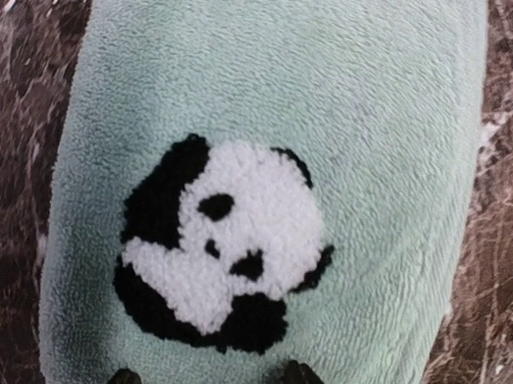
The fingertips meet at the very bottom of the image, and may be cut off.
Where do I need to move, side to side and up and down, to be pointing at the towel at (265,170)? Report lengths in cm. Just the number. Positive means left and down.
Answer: [-1, -6]
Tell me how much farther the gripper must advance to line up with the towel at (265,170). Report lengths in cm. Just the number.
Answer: 3
